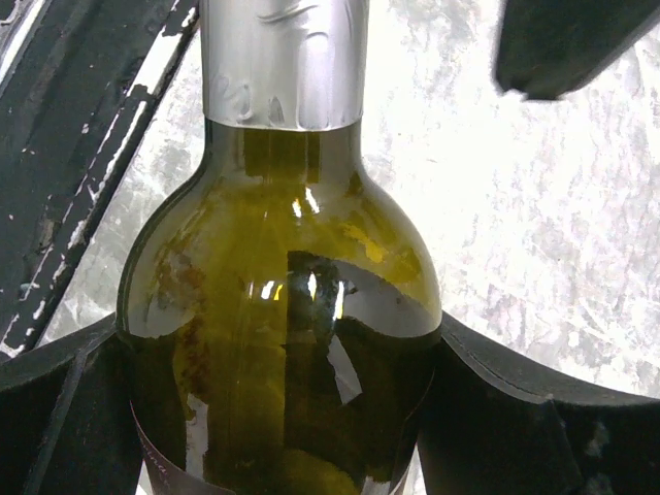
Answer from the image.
Operator: Tell me how far it is between the spot at (103,276) and the wine bottle located at (279,309). Give it in inches.
Robot: 6.5
Operator: Tell me how far it is between the spot at (42,399) and the spot at (647,30). Give it in inches.
Robot: 4.4
Operator: Tell me how far it is between the spot at (285,236) and the spot at (12,277). Give it in inches.
Robot: 7.4
Operator: Tell me how far it is between the spot at (26,469) and the spot at (7,196). Give it in inches.
Robot: 7.0
Operator: Distance from camera: which is greater, the wine bottle located at (279,309) or the spot at (7,196)?
Robot: spot at (7,196)
